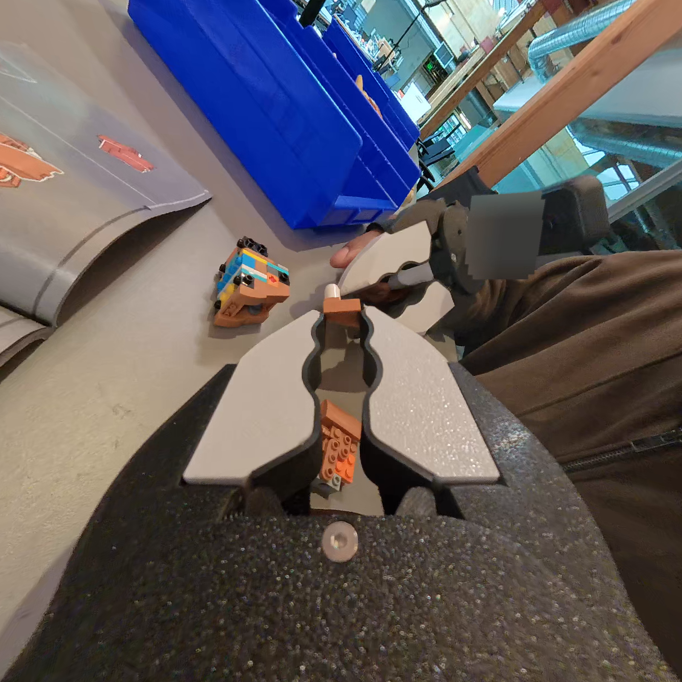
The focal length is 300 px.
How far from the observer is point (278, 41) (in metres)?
0.228

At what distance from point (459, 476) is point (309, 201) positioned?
26.4cm

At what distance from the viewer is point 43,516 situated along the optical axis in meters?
0.098

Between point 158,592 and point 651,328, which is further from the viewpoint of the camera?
point 651,328

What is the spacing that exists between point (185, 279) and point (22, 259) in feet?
0.262

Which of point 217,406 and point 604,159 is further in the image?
point 604,159

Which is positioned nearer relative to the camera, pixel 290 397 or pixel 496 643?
pixel 496 643

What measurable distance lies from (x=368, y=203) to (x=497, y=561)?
339 mm

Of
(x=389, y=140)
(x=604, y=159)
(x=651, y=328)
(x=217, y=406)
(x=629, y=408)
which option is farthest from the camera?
(x=604, y=159)

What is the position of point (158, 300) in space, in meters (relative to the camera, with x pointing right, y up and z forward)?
(-0.097, 0.022, 0.162)

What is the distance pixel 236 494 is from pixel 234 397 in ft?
0.089

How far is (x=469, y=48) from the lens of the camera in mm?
4759

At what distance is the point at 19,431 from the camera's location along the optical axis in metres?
0.103

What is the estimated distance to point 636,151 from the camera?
3360 millimetres

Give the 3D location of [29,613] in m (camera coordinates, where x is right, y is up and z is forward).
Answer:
(-0.087, -0.076, 0.087)

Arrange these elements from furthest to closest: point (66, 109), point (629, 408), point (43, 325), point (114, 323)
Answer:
point (629, 408) > point (66, 109) > point (114, 323) > point (43, 325)

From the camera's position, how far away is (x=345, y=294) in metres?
0.186

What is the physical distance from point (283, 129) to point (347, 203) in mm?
80

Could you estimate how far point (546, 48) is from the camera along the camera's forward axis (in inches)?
153.55

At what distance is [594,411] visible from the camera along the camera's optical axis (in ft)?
0.860

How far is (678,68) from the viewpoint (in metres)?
2.862

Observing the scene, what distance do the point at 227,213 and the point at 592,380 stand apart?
1.146 ft

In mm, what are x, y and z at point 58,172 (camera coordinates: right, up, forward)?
(-110, 66, 117)
